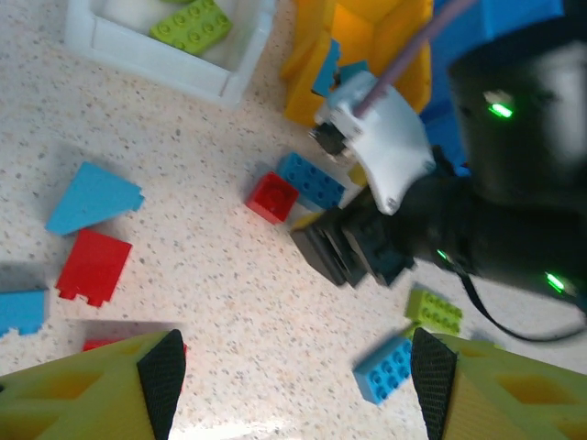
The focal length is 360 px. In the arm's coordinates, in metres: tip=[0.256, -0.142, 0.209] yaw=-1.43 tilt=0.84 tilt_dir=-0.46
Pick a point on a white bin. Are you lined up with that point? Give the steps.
White bin: pixel (106, 31)
Where the gripper would land if lowered straight down: (157, 309)
Gap right in the picture: about -0.052 m
Gap up in the picture: about 0.179 m
Picture right, in the arm's axes = (cos(yaw), sin(yaw)) = (cos(-1.43), sin(-1.43)) = (0.140, -0.990)
Picture up, in the arm's axes = (-sin(yaw), cos(yaw)) = (0.990, 0.140)
Move = gap right * picture right + gap up * picture up = -0.052 * (0.140, -0.990) + 0.179 * (0.990, 0.140) = (0.170, 0.077) m
Goal = tip + move = (0.256, -0.142) + (0.170, 0.077) = (0.426, -0.065) m
Length of the move = sqrt(0.170^2 + 0.077^2) = 0.187 m
Lined up (within 0.02 m)? 0.187 >= 0.02, so no
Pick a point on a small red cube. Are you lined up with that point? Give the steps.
Small red cube: pixel (271, 199)
Where the gripper would land if lowered straight down: (157, 309)
Gap right in the picture: about 0.079 m
Gap up in the picture: about 0.088 m
Picture right, in the arm's axes = (cos(yaw), sin(yaw)) = (cos(-1.43), sin(-1.43)) = (0.140, -0.990)
Picture up, in the arm's axes = (-sin(yaw), cos(yaw)) = (0.990, 0.140)
Move = gap right * picture right + gap up * picture up = 0.079 * (0.140, -0.990) + 0.088 * (0.990, 0.140) = (0.098, -0.066) m
Goal = tip + move = (0.256, -0.142) + (0.098, -0.066) = (0.354, -0.208) m
Length of the move = sqrt(0.098^2 + (-0.066)^2) = 0.118 m
Lined up (within 0.02 m)? 0.118 >= 0.02, so no
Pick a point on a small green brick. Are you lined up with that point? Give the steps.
Small green brick: pixel (426, 309)
Where the gripper would land if lowered straight down: (157, 309)
Gap right in the picture: about 0.257 m
Gap up in the picture: about -0.006 m
Picture right, in the arm's axes = (cos(yaw), sin(yaw)) = (cos(-1.43), sin(-1.43)) = (0.140, -0.990)
Picture up, in the arm's axes = (-sin(yaw), cos(yaw)) = (0.990, 0.140)
Move = gap right * picture right + gap up * picture up = 0.257 * (0.140, -0.990) + (-0.006) * (0.990, 0.140) = (0.030, -0.255) m
Goal = tip + move = (0.256, -0.142) + (0.030, -0.255) = (0.286, -0.397) m
Length of the move = sqrt(0.030^2 + (-0.255)^2) = 0.257 m
Lined up (within 0.02 m)? 0.257 >= 0.02, so no
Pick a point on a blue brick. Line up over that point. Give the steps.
Blue brick: pixel (383, 370)
Where the gripper would land if lowered straight down: (157, 309)
Gap right in the picture: about 0.196 m
Gap up in the picture: about -0.059 m
Picture right, in the arm's axes = (cos(yaw), sin(yaw)) = (cos(-1.43), sin(-1.43)) = (0.140, -0.990)
Picture up, in the arm's axes = (-sin(yaw), cos(yaw)) = (0.990, 0.140)
Move = gap right * picture right + gap up * picture up = 0.196 * (0.140, -0.990) + (-0.059) * (0.990, 0.140) = (-0.031, -0.202) m
Goal = tip + move = (0.256, -0.142) + (-0.031, -0.202) = (0.225, -0.344) m
Length of the move = sqrt((-0.031)^2 + (-0.202)^2) = 0.204 m
Already lined up (within 0.02 m)? 0.204 >= 0.02, so no
